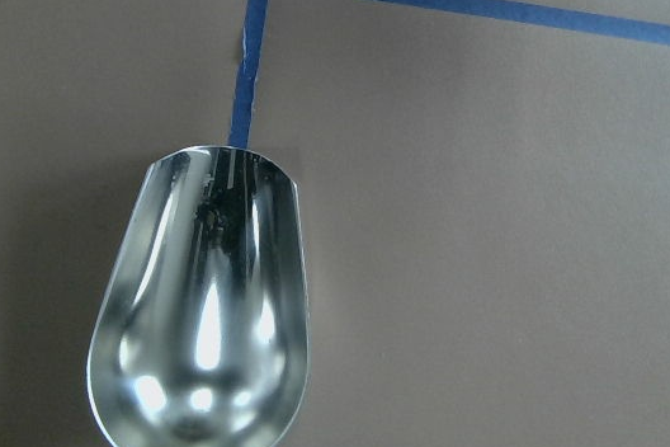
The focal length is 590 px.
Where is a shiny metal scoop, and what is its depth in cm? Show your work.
Location: (198, 363)
Endpoints: (102, 305), (306, 305)
Span in the image = 306 - 102 = 204 px
True span ~ 9.5 cm
Distance from the camera = focal length * true span / span in the image = 590 * 9.5 / 204 = 27.5 cm
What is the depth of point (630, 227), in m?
0.314
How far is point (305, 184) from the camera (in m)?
0.304
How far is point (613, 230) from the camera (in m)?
0.314
